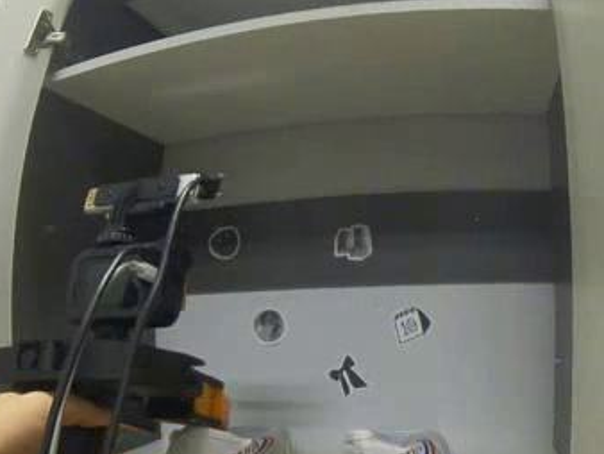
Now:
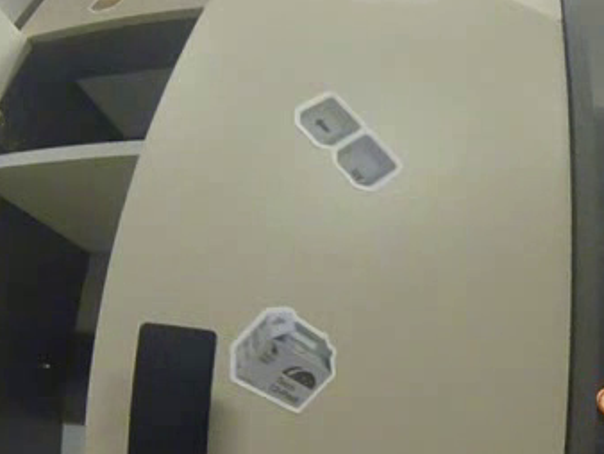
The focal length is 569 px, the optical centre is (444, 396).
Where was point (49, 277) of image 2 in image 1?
[132, 164]
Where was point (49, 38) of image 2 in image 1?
out of view
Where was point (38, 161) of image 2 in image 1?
[109, 63]
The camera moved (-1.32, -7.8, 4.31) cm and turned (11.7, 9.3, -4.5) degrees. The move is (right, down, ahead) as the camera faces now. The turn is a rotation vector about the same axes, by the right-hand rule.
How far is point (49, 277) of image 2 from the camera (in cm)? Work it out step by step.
Match in image 1: (132, 164)
Lens distortion: too large to triangulate
Estimated depth ≈ 49.9 cm
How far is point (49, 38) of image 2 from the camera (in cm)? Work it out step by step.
Match in image 1: out of view, so can't triangulate
Estimated depth ≈ 33.1 cm
